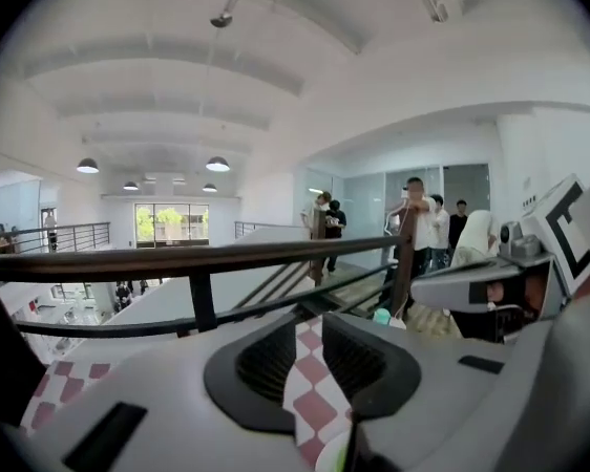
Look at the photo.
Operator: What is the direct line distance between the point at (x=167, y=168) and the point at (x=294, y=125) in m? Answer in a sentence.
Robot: Between the point at (x=167, y=168) and the point at (x=294, y=125), the distance is 4.92 metres.
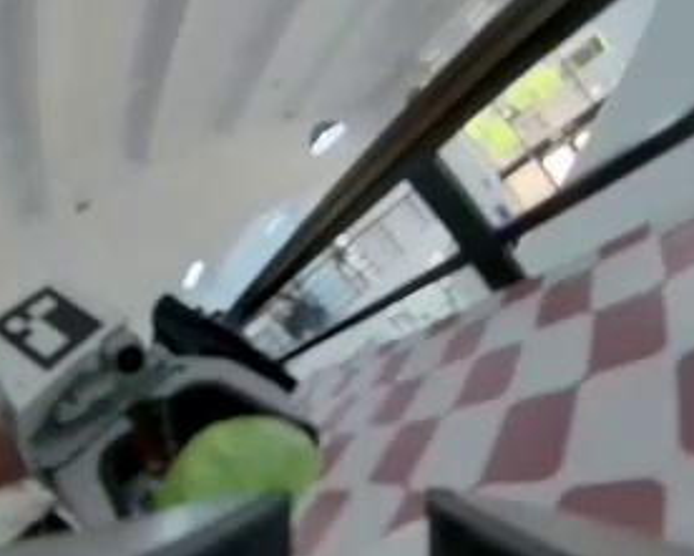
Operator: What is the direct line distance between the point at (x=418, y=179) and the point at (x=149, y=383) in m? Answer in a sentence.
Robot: Between the point at (x=418, y=179) and the point at (x=149, y=383), the distance is 0.49 metres.
